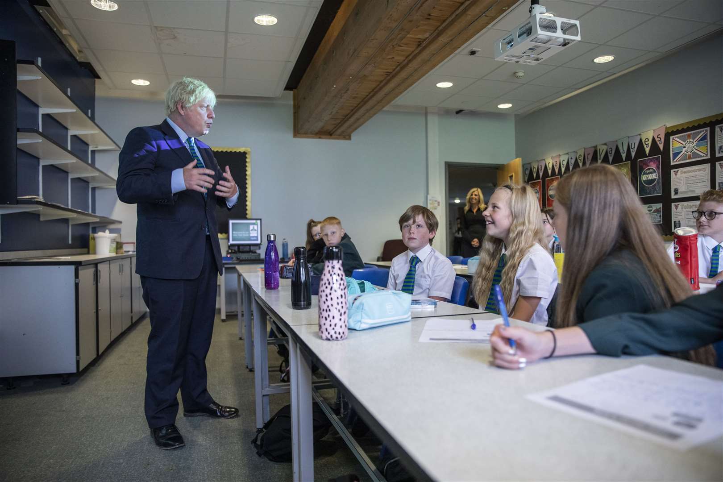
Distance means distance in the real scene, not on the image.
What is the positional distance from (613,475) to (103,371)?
3.58m

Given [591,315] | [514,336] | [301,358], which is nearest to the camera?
[514,336]

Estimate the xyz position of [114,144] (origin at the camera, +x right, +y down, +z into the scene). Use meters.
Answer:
(-2.79, -1.08, 5.32)

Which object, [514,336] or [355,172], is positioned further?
[355,172]

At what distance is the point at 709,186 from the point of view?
15.0ft

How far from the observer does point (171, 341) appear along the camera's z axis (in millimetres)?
2043

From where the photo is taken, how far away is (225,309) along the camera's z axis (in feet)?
19.2

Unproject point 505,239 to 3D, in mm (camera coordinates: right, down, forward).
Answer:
(596, -6, 1956)

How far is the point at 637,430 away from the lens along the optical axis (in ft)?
1.76

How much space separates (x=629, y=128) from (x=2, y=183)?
593 cm

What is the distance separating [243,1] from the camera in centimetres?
354

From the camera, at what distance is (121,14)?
3.71 meters

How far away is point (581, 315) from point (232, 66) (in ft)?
15.1

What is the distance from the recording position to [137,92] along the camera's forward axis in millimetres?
5781

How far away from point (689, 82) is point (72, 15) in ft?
18.6

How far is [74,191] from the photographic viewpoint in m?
4.88

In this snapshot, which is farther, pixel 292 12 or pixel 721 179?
pixel 721 179

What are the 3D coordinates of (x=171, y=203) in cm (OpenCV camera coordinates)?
(-79, -15, 195)

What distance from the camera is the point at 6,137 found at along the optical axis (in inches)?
118

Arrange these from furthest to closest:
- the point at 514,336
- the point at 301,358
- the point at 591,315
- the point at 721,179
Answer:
1. the point at 721,179
2. the point at 301,358
3. the point at 591,315
4. the point at 514,336

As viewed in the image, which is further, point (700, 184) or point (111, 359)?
point (700, 184)

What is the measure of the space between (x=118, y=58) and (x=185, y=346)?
3590 millimetres

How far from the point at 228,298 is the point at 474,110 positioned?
4.48 m
